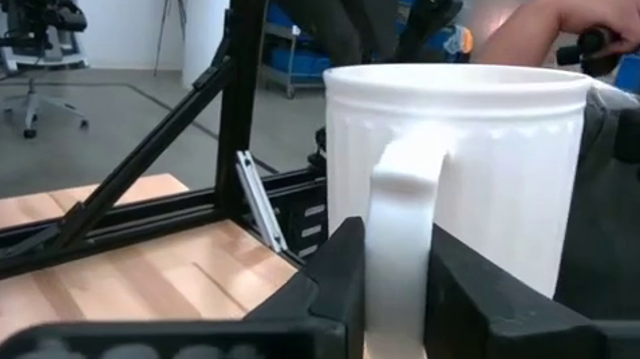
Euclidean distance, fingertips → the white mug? The fingertips are 30 millimeters from the white mug.
